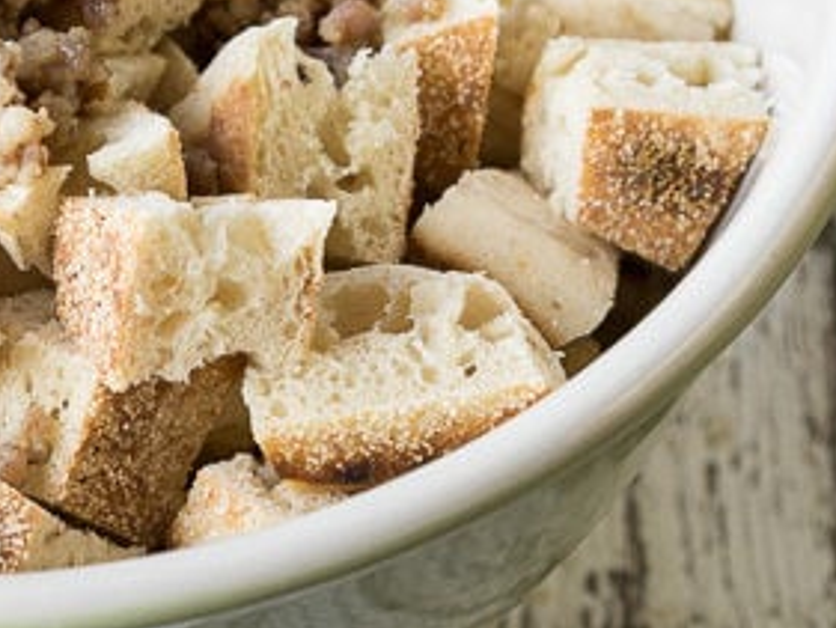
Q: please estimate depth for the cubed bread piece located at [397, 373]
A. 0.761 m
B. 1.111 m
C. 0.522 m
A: C
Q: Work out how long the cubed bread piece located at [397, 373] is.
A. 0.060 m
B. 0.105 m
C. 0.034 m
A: C
